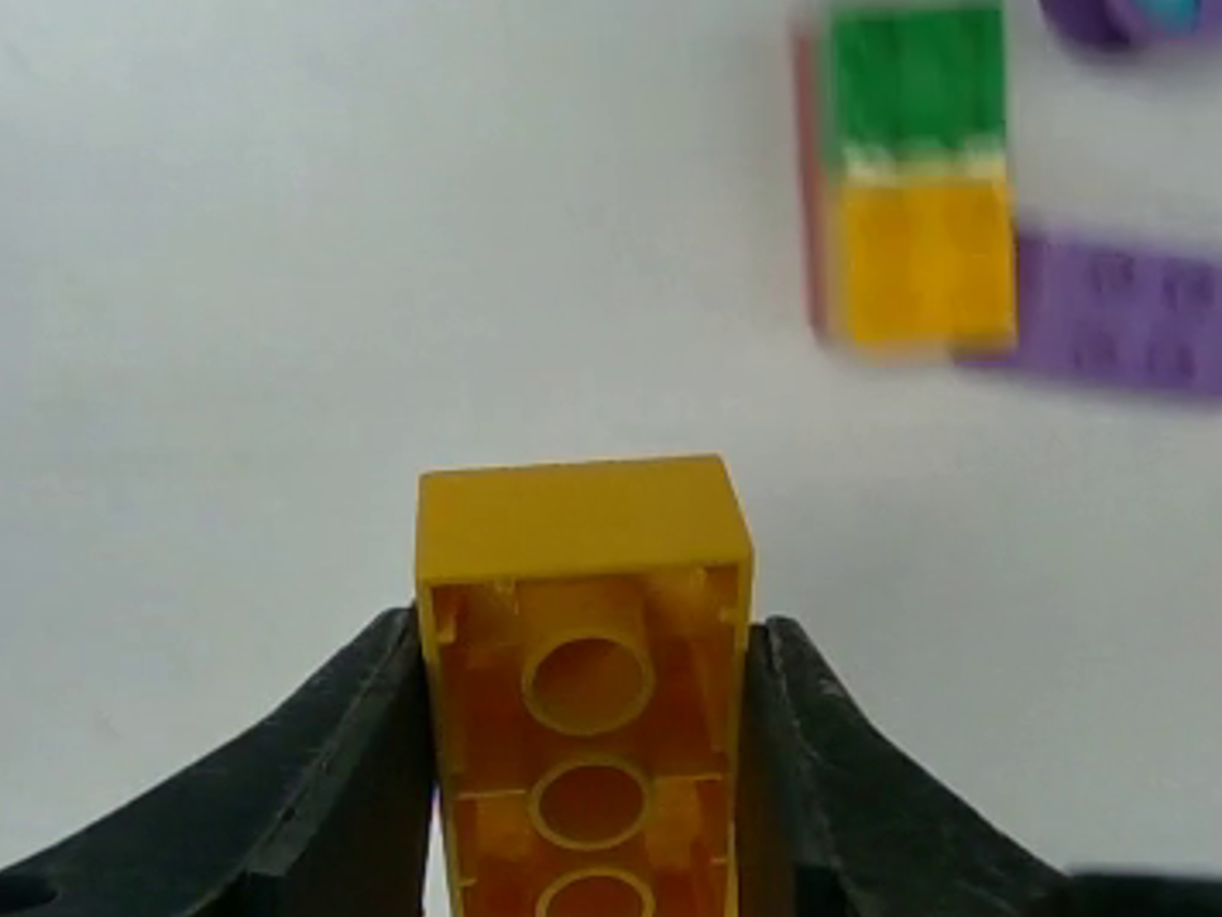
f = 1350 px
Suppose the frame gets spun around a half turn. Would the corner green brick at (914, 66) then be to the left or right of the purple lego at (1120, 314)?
right
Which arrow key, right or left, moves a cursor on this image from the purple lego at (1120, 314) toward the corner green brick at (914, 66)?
left
